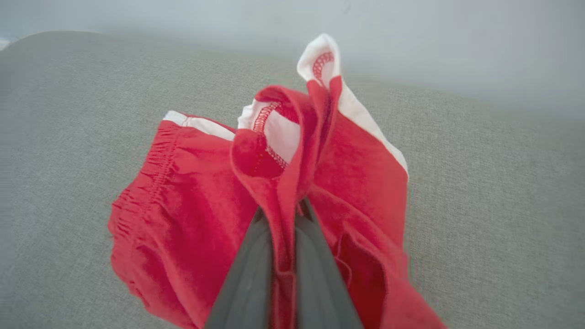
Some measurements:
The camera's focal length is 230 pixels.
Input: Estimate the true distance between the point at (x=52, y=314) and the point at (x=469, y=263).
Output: 310 mm
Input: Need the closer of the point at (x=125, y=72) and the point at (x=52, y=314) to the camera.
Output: The point at (x=52, y=314)
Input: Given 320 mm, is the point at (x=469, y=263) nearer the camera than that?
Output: Yes
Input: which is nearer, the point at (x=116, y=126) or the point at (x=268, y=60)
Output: The point at (x=116, y=126)
